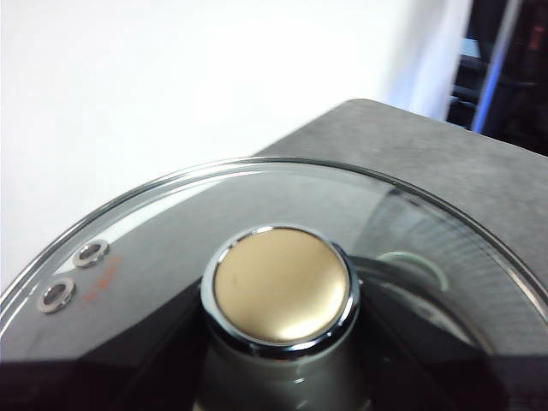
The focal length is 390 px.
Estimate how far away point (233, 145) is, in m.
0.711
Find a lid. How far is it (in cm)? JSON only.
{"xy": [126, 261], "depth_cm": 16.5}
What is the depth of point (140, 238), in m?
0.173
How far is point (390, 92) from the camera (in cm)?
107.8
